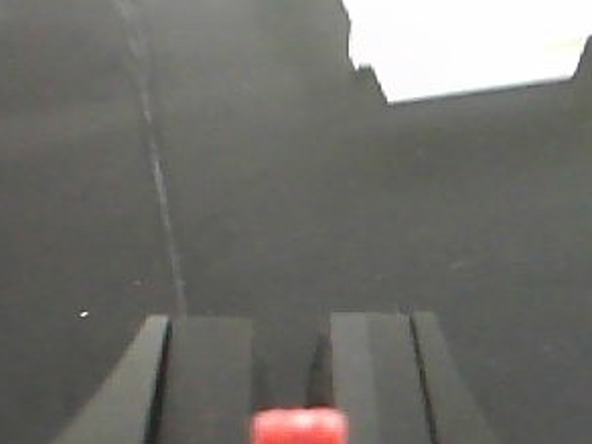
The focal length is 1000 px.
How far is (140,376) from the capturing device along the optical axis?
10.3 centimetres

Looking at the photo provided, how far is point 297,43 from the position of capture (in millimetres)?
690

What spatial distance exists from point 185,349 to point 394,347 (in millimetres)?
22

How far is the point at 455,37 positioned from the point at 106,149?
22.2 cm

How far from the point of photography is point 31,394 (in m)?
0.489

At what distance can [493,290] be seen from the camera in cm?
53.1

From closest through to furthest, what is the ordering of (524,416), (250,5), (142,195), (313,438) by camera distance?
(313,438) < (524,416) < (142,195) < (250,5)

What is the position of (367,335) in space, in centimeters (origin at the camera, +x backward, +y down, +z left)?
(-11.0, 1.2, -0.8)

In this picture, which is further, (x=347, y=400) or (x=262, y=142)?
(x=262, y=142)

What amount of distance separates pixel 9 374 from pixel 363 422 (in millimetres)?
430

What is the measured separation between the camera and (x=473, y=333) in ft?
1.677

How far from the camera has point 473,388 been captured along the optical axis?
19.24 inches

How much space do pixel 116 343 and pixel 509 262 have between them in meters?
0.212

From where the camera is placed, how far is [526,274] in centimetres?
53.9

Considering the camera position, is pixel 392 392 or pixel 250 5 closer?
pixel 392 392

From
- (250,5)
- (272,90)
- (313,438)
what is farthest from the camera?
(250,5)

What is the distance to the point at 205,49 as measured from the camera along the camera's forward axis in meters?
0.687

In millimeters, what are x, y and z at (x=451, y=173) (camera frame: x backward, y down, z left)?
(-595, -29, -92)

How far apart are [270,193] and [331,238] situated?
0.164ft

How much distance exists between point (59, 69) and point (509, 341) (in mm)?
351

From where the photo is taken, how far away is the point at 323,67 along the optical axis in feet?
2.197

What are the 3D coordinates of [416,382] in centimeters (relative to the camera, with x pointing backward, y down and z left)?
(-10.3, 1.6, -1.2)

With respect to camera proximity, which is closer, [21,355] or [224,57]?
[21,355]
